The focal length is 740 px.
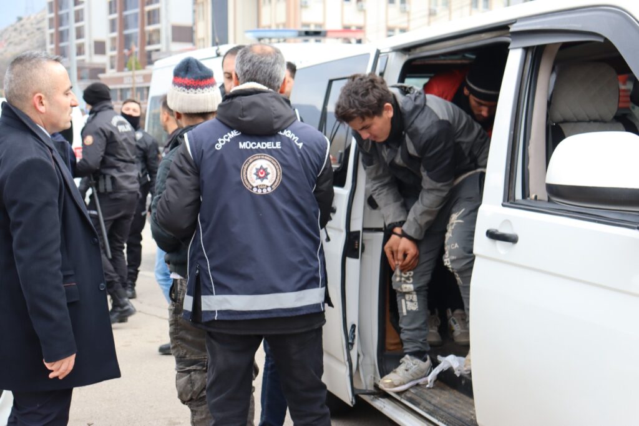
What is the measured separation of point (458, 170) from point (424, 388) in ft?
3.60

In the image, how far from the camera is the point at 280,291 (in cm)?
275

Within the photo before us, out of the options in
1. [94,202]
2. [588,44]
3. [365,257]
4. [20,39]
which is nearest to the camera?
[588,44]

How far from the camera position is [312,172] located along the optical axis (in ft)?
9.45

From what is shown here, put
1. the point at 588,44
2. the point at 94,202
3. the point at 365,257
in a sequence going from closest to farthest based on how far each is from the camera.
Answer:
the point at 588,44 → the point at 365,257 → the point at 94,202

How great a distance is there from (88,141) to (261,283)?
428 cm

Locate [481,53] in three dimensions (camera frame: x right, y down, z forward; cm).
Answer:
(82, -80, 374)

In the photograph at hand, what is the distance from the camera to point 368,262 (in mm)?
3760

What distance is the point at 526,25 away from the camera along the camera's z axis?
8.74 feet

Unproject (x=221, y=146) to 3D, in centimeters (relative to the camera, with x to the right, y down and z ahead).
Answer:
(-37, -25, 276)

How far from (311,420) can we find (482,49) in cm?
196

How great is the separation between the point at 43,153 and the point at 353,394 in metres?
1.89

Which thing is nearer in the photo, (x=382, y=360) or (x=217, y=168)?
(x=217, y=168)

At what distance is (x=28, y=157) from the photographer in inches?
104

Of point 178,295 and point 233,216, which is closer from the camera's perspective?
point 233,216

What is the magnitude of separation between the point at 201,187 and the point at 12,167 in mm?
668

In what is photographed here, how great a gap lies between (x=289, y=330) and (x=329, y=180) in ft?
2.05

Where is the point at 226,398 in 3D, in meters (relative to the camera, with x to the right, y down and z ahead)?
(-0.36, 0.72, 2.88)

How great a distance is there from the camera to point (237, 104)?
279 cm

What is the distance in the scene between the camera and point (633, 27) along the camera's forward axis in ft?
7.15

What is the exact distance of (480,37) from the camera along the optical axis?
10.2 feet

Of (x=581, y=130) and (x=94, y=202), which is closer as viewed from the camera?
(x=581, y=130)

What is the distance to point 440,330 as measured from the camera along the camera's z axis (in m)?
4.46
